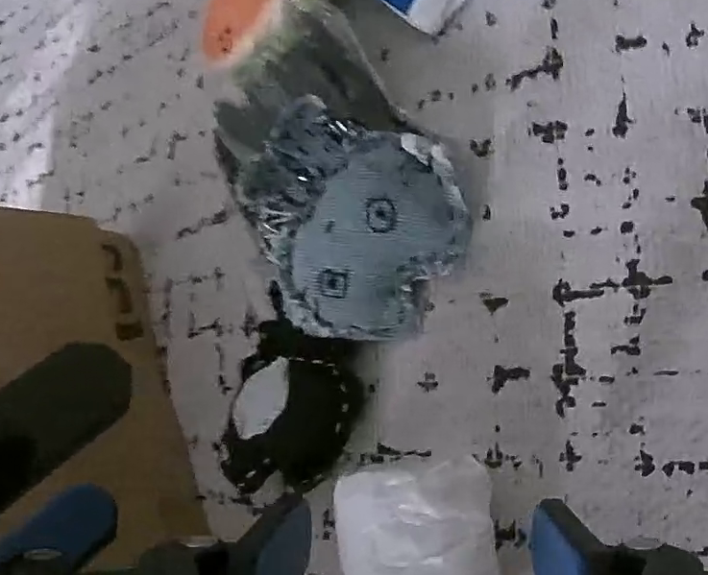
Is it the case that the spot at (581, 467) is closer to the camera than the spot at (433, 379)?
Yes
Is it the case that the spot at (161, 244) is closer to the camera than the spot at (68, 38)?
Yes
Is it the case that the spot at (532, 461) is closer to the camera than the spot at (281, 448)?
Yes
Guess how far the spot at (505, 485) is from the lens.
~18 centimetres
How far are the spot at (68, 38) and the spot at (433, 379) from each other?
~37 centimetres
